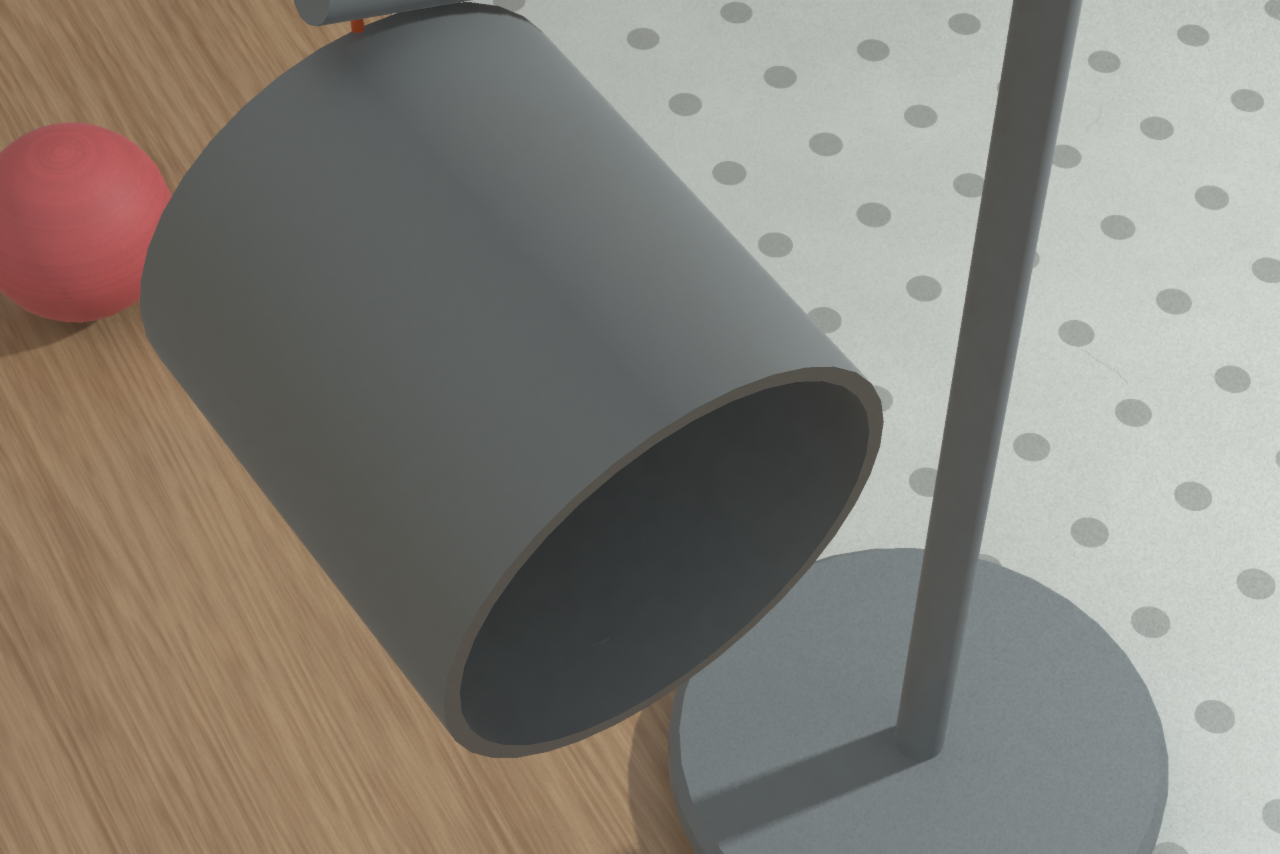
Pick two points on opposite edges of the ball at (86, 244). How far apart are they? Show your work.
True size ≈ 6.2 cm
Endpoints: (86, 123), (86, 321)
Size in pixels = 321 - 123 = 198 px
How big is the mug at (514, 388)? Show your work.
True size ≈ 12.4 cm
Endpoints: (261, 92), (733, 643)
Size in pixels = √((733 - 261)² + (643 - 92)²) = 726 px
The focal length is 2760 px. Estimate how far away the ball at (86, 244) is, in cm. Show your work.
Depth = focal length · true size / size in pixels = 2760 · 6.2 / 198 = 86.4 cm
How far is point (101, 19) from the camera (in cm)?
98.8
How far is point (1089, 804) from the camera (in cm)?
76.6
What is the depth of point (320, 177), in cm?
43.0
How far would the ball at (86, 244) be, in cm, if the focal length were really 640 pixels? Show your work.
Depth = focal length · true size / size in pixels = 640 · 6.2 / 198 = 20.0 cm
